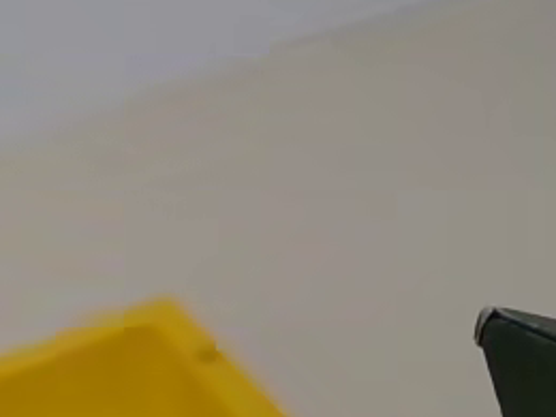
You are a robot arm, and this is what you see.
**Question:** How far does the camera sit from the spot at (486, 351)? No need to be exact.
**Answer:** I'd estimate 0.11 m.

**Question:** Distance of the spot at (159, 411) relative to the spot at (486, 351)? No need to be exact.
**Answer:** 0.15 m or so.

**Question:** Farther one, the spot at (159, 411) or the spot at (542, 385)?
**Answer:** That's the spot at (159, 411).

